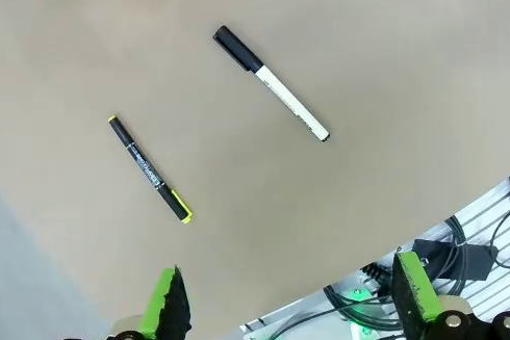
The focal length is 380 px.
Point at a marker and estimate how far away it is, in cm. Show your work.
Location: (224, 36)
Opposite edges: (217, 30), (326, 138)
Size in pixels = √((326 − 217)² + (138 − 30)²) = 153 px
Real size ≈ 13.8 cm
Depth = focal length × real size / size in pixels = 380 × 13.8 / 153 = 34.3 cm
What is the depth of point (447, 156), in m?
0.34
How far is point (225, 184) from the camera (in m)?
0.37
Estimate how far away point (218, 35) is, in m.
0.32
